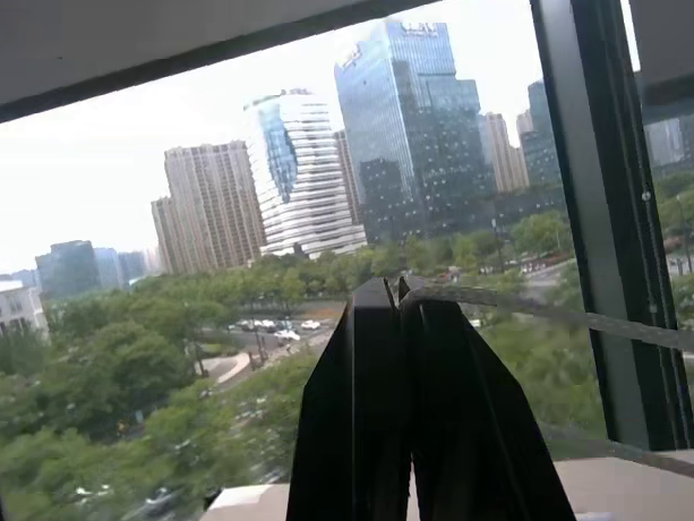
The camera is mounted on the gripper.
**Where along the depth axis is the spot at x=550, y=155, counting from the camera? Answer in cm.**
Close to 105.7 centimetres.

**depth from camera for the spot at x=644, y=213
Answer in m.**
0.894 metres, roughly.

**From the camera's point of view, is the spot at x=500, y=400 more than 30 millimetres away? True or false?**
true

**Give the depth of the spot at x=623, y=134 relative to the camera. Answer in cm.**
Around 88.4 centimetres.

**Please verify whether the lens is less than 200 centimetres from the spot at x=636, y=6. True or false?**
true

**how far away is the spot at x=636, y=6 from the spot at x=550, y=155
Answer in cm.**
Around 32.9 centimetres.

